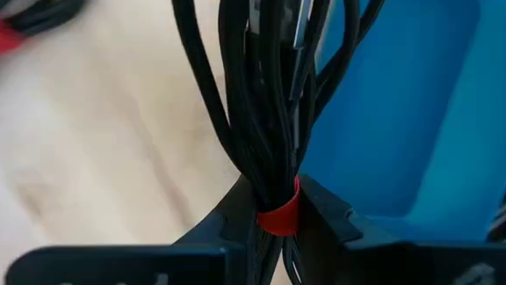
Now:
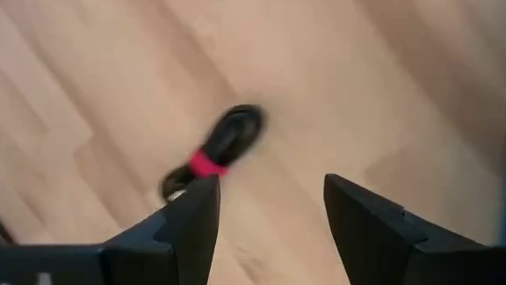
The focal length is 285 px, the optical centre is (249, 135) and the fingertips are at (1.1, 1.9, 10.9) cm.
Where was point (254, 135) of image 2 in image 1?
[76, 7]
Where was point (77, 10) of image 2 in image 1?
out of view
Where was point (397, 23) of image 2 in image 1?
out of view
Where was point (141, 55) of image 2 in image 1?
out of view
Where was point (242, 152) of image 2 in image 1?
[56, 27]
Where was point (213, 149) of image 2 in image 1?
out of view
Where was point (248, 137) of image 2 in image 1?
[67, 6]
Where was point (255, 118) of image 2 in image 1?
out of view
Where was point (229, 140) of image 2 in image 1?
out of view
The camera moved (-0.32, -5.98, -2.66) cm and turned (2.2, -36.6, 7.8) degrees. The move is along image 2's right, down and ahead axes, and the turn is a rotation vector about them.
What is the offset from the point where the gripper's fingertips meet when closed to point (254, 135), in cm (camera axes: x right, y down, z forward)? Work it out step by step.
Same point in image 1: (76, 7)
Lens distortion: small
With the camera's turn undone = (76, 7) rotated by (-2.2, 36.6, -7.8) degrees = (264, 48)
Disparity in y = 48 − 135 = -87 px
Pixels from centre = 48 − 135 = -87 px
Depth = (focal length × move down − pixels from centre × move ahead) / disparity = (285 × (-5.98) − (-87) × (-2.66)) / (-87) = (-1704.3 − 231.42) / (-87) = -1935.72 / (-87) = 22.2 cm
Right of the camera = (x − centre x) × depth / focal length = (254 − 249) × 22.2 / 285 = 0.4 cm
Down from the camera = (y − centre y) × depth / focal length = (135 − 135) × 22.2 / 285 = 0.0 cm
Offset = (right, down, depth) − fingertips = (0.4, 0.0, 22.2) − (1.1, 1.9, 10.9) = (-0.7, -1.9, 11.3) cm
Would closing now pinch that exact spot? no
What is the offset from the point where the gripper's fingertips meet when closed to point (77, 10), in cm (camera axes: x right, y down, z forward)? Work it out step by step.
Same point in image 1: out of view, so can't triangulate
Depth ≈ 25.9 cm
Right of the camera ≈ -15.8 cm
Down from the camera ≈ -11.5 cm
Offset = (right, down, depth) − fingertips = (-15.8, -11.5, 25.9) − (1.1, 1.9, 10.9) = (-16.9, -13.4, 15.0) cm
Would closing now pinch that exact spot? no
